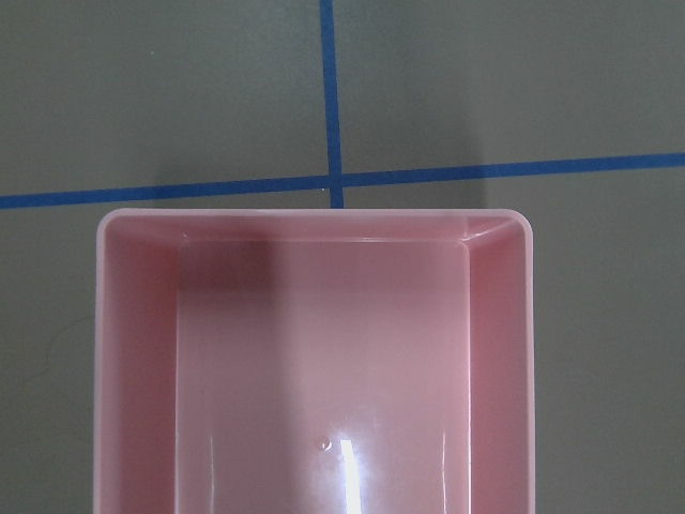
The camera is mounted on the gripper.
- Along the viewing direction, how far away is the spot at pixel x=453, y=232?
- around 34.2 centimeters
- Where along the depth axis is the spot at pixel x=247, y=460, counting from the camera?
- around 37.7 centimeters
- Is the spot at pixel x=506, y=428 nearer the camera than the spot at pixel x=31, y=247, or is it the reverse?
- the spot at pixel x=506, y=428
- Who's closer to the camera, the spot at pixel x=243, y=226 or the spot at pixel x=60, y=391?
- the spot at pixel x=243, y=226
